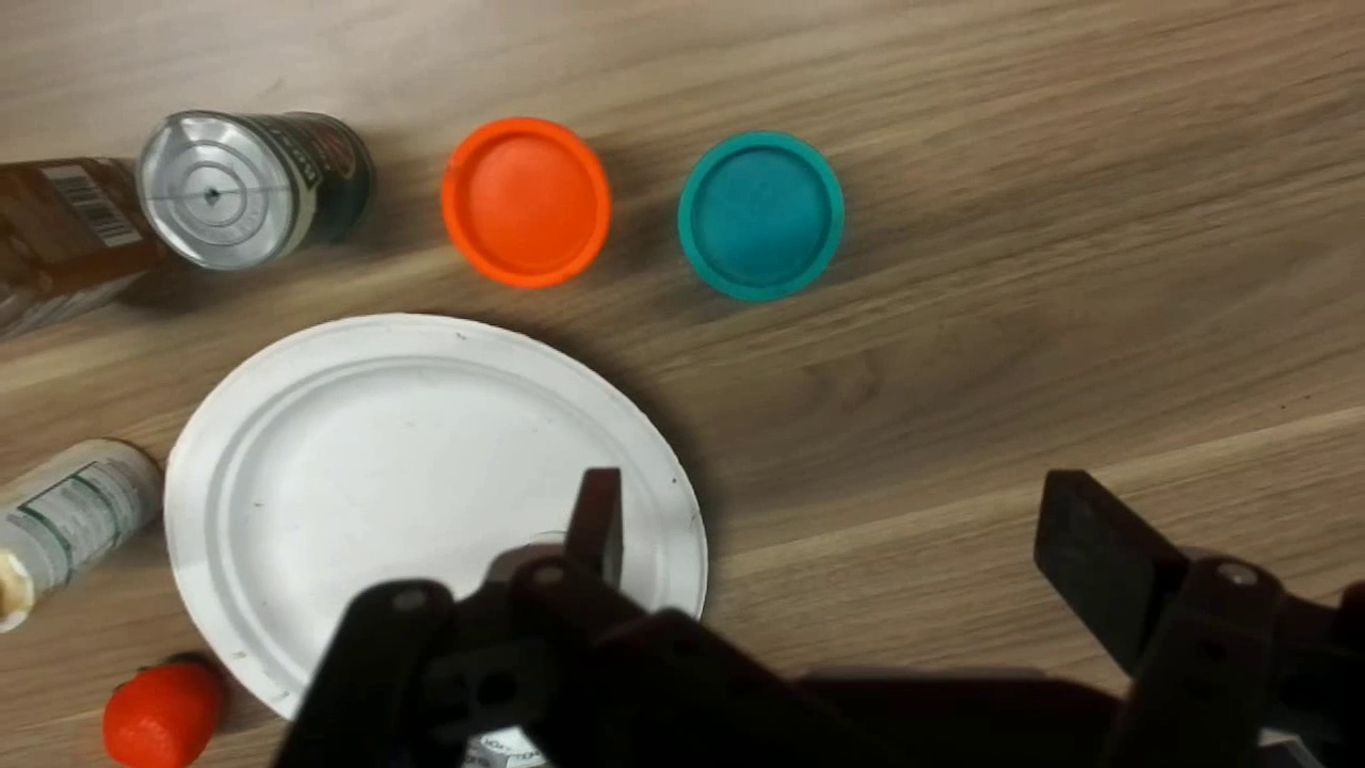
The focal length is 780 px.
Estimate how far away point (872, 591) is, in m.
0.35
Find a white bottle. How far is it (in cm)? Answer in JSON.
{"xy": [78, 505], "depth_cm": 28.5}
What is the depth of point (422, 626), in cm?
10.2
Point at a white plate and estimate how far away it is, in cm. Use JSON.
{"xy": [386, 451], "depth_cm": 32.2}
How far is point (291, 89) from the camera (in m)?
0.28
